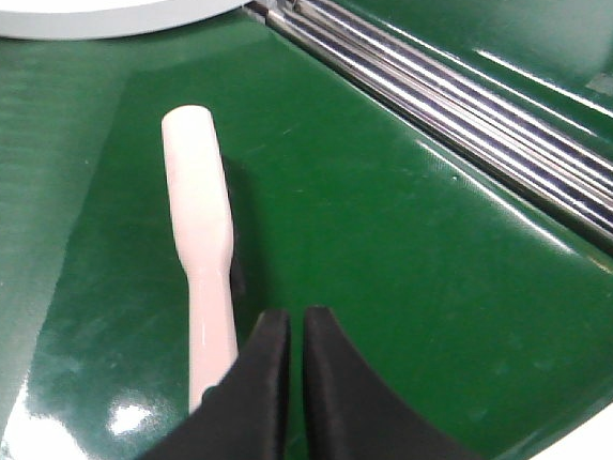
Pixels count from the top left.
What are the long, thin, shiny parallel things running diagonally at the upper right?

Metal rods or bars

From the viewpoint of this shot, is point (405, 236) under 0.6 metres away? Format: JSON

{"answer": true}

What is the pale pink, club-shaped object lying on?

A glossy green surface

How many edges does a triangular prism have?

Nine

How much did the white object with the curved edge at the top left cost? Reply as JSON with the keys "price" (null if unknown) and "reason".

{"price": null, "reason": "The photo doesn't show what it cost."}

From the camera, how far is the spot @ (201, 216), in m? Format: JSON

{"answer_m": 0.323}

Which of point (561, 369) or point (411, 50) is the shorter distance from the camera? Format: JSON

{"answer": "point (561, 369)"}

